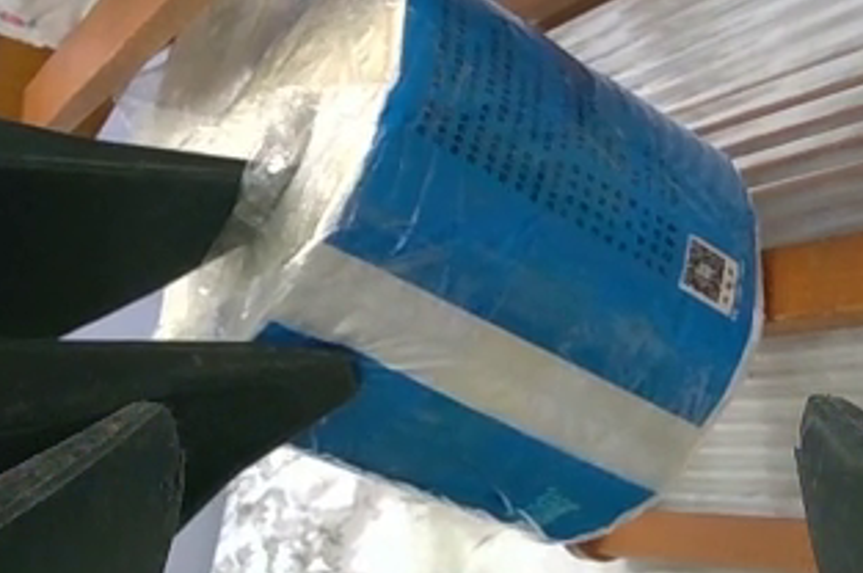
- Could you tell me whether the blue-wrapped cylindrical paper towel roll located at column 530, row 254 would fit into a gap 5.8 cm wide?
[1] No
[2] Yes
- 1
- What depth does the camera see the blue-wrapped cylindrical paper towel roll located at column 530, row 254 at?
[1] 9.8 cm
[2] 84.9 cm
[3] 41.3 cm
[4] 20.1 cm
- 4
